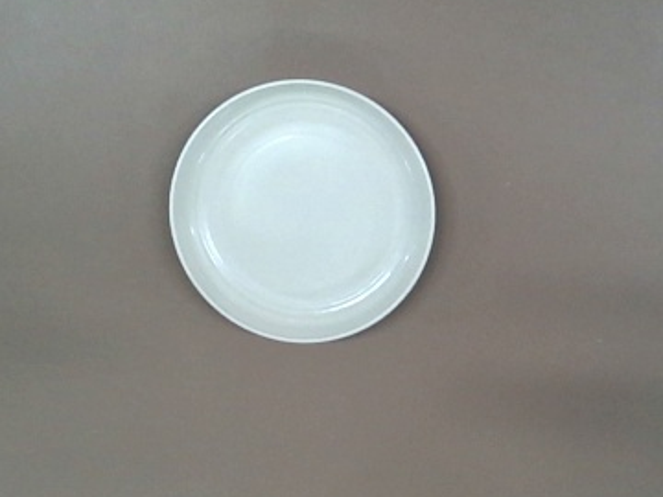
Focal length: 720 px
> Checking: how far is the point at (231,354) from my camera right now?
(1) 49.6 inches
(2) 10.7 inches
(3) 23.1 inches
(3)
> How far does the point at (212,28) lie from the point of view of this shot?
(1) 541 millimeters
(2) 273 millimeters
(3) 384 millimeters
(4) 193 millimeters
(1)
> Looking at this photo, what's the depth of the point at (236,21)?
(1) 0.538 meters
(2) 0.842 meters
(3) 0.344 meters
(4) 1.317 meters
(1)
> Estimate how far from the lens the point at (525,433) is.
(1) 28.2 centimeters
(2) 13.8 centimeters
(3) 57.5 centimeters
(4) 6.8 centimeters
(3)
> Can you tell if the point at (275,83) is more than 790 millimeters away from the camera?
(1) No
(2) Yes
(1)
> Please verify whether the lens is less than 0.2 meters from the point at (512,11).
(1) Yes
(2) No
(2)
